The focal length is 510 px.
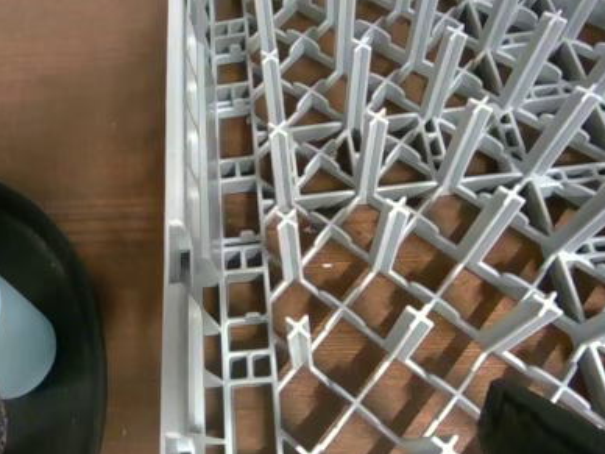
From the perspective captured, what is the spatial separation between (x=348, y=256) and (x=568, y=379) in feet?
0.45

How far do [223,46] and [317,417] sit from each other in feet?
0.96

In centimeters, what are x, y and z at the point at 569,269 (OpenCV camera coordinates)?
(15.9, 2.5, 32.5)

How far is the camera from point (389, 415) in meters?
0.30

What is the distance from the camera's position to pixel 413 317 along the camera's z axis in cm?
23.3

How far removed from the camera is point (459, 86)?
1.243ft

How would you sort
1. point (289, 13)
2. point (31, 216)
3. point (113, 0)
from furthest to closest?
point (113, 0) → point (289, 13) → point (31, 216)

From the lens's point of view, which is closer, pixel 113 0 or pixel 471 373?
pixel 471 373

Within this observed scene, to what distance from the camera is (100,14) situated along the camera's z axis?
45.1 centimetres

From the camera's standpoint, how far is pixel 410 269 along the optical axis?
0.33m

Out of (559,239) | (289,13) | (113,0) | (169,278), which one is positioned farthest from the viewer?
(113,0)

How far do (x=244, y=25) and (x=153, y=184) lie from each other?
157mm

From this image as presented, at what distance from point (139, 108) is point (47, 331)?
0.19 metres

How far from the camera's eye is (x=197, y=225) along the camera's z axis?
0.28m

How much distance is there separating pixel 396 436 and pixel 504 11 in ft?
0.95

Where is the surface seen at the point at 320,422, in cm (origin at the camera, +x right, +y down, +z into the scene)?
(0.9, 11.2, 29.6)

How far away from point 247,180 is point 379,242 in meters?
0.11

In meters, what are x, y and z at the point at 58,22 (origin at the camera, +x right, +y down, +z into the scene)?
(-0.231, -0.194, 0.450)

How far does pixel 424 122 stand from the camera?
0.36m

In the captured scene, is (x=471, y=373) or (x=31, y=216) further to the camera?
(x=31, y=216)

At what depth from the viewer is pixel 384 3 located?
0.43 m

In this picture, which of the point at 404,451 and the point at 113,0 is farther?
the point at 113,0

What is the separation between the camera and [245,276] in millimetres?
322
